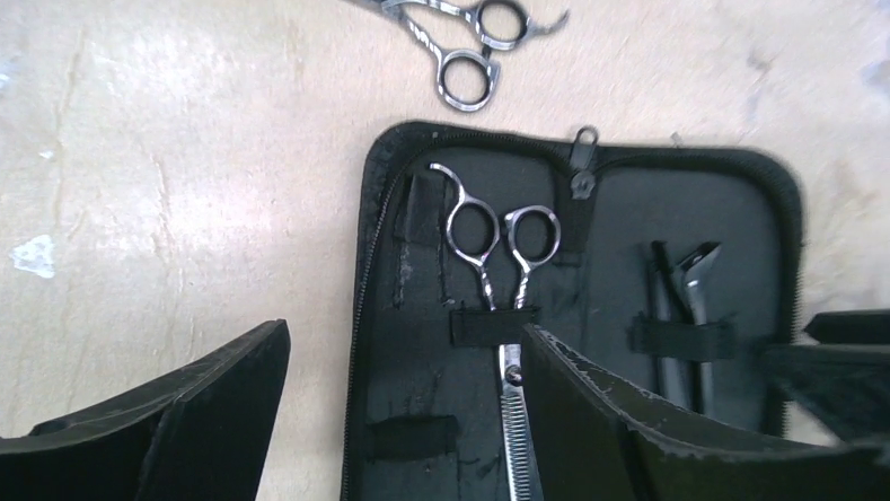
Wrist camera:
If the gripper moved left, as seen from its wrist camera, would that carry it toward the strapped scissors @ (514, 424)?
No
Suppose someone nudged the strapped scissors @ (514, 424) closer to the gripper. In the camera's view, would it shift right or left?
Left
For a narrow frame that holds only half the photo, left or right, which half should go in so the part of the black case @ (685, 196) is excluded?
Left
